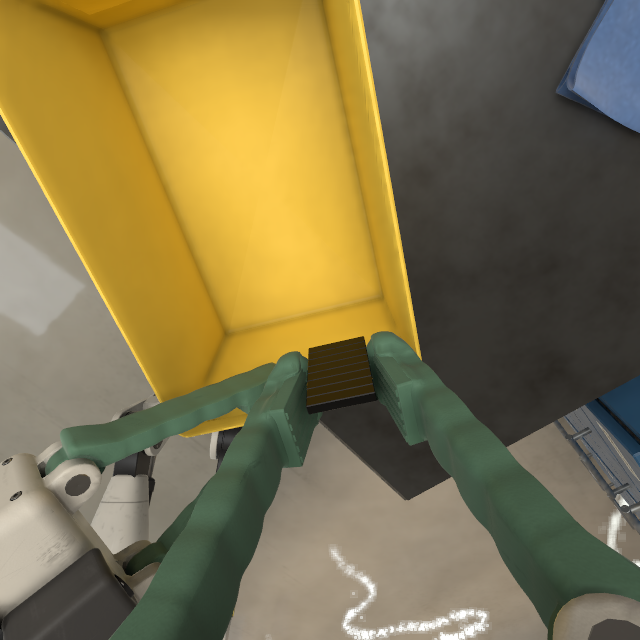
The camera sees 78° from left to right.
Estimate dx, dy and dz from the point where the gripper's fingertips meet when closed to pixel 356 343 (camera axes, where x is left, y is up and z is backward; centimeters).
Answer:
(-0.5, 1.5, 0.6)

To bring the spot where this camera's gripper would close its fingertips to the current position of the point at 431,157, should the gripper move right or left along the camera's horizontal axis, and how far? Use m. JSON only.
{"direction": "right", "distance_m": 0.070}

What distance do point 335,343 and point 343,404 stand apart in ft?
0.127

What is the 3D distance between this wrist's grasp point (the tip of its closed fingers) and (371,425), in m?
0.240

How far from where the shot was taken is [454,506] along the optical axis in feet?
5.569

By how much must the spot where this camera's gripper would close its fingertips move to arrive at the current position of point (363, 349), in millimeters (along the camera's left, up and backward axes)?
(-7, 12, 12)

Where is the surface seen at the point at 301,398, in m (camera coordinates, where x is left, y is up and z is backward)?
(0.007, -0.030, -0.154)

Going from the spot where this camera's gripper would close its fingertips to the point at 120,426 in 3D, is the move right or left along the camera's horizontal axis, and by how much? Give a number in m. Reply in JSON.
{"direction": "left", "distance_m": 0.105}

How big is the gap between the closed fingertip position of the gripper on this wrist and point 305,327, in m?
0.146

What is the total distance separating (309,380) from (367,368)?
0.023 metres

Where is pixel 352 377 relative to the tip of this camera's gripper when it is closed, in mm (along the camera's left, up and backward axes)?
(-2, 3, 27)

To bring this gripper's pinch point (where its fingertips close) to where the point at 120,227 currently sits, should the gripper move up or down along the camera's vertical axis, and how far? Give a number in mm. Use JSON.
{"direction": "up", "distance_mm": 77}

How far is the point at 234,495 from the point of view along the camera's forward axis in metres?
0.107

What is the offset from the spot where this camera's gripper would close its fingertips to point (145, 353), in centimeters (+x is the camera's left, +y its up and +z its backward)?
(10.7, 0.6, -4.5)

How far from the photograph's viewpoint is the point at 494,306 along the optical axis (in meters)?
0.338

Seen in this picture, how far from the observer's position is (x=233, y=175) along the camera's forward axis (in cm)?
28.7

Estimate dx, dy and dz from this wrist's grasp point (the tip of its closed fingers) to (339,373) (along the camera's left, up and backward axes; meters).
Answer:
(0.003, 0.004, 0.022)

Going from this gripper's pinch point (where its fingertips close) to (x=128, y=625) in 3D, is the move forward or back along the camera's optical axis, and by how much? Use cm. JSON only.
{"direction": "back", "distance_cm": 9.7}

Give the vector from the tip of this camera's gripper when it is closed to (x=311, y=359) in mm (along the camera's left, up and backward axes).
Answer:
(14, 8, 8)

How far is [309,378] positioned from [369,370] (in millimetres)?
24
